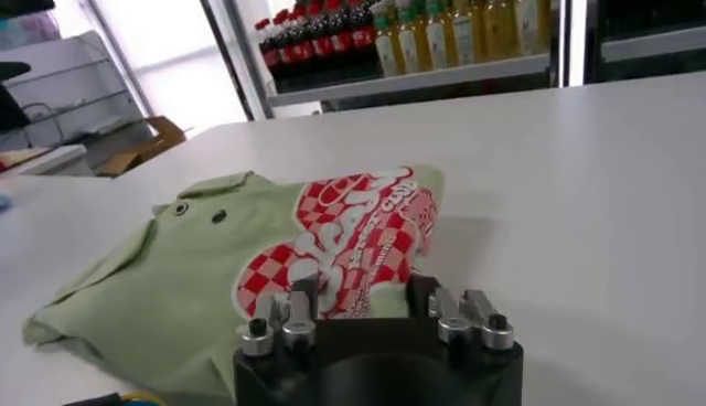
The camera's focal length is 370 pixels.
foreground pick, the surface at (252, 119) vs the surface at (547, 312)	surface at (547, 312)
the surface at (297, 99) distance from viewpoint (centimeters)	122.7
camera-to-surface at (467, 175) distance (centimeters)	32.8
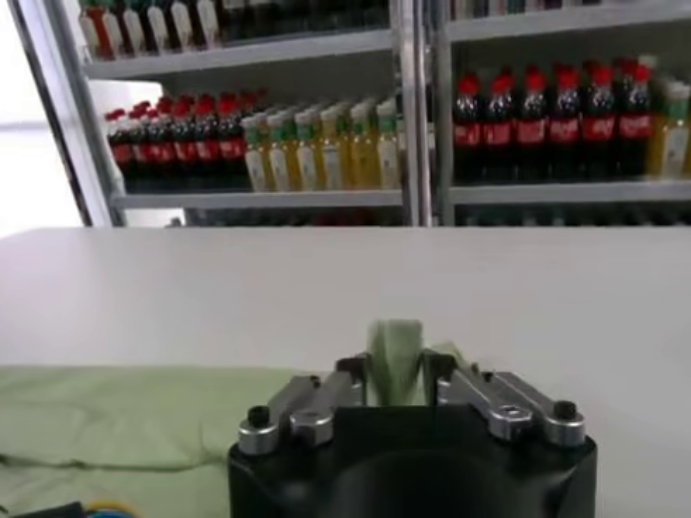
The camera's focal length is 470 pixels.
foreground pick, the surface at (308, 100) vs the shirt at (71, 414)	shirt at (71, 414)
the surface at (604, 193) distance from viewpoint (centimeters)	96.8
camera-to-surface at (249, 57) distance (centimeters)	113.7
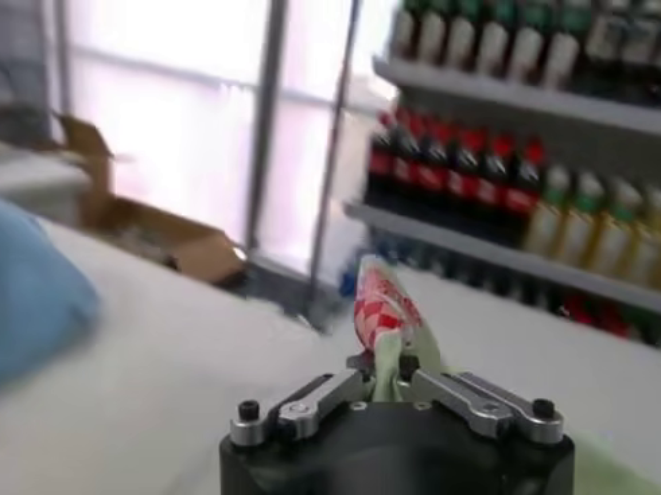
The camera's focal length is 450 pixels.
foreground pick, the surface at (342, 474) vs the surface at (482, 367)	surface at (342, 474)
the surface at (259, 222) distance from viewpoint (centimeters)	209.9
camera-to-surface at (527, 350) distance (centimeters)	49.2
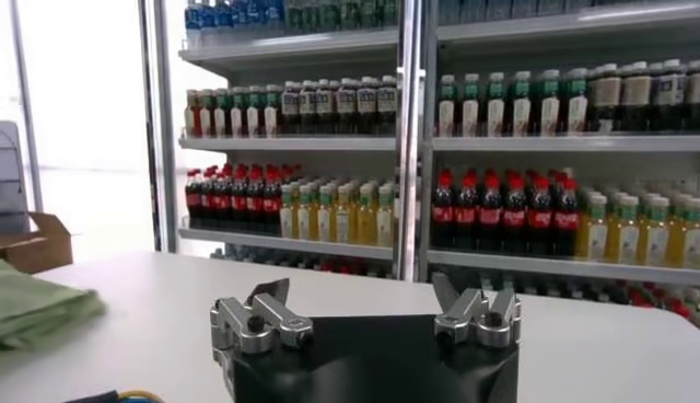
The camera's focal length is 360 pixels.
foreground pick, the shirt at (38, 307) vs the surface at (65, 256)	shirt at (38, 307)
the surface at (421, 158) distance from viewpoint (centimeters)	105.1
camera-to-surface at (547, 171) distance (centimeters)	132.1
